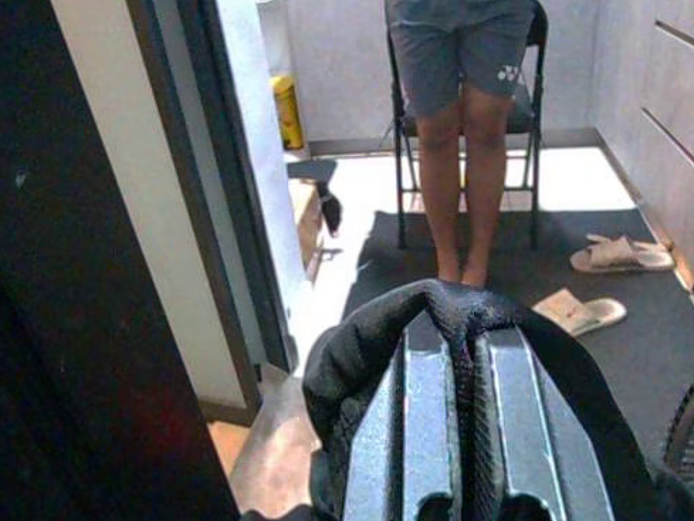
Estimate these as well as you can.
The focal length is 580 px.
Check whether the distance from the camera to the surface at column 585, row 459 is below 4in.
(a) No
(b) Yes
b
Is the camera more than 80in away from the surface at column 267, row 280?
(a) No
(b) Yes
a
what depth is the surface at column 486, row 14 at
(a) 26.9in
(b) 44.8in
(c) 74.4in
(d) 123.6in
b
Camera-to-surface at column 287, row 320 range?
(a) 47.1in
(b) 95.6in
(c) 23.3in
a
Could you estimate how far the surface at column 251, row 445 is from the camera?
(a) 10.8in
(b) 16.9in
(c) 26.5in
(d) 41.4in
d
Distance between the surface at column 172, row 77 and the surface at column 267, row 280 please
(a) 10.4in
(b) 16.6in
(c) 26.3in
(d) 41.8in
b
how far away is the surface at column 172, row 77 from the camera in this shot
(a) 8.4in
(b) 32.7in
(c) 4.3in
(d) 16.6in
b
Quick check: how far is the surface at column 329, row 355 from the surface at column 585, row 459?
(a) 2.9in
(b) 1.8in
a
